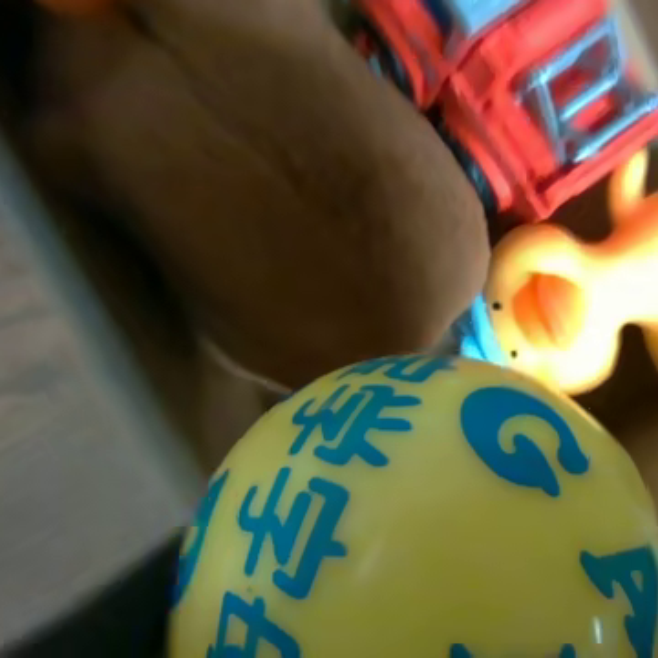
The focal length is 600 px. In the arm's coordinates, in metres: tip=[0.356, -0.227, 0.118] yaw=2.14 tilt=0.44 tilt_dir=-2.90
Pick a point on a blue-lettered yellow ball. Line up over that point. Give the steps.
Blue-lettered yellow ball: at (423, 521)
Where the gripper would land: (364, 408)
Offset right in the image ≈ -0.003 m
Offset up in the image ≈ 0.015 m (measured parallel to the ground, though from here the point appears below the landing spot)
Image right, in the arm's axes = (cos(yaw), sin(yaw)) = (cos(2.14), sin(2.14)) = (-0.539, 0.842)
Image up, in the arm's axes = (-sin(yaw), cos(yaw)) = (-0.842, -0.539)
Move = offset right × image right + offset up × image up = -0.003 × (-0.539, 0.842) + 0.015 × (-0.842, -0.539) = (-0.011, -0.011) m
Target = tip + move = (0.356, -0.227) + (-0.011, -0.011) = (0.345, -0.238) m
Length of the move = √((-0.011)² + (-0.011)²) = 0.016 m
Lined up before moving (within 0.02 m)? 0.016 < 0.02, so yes
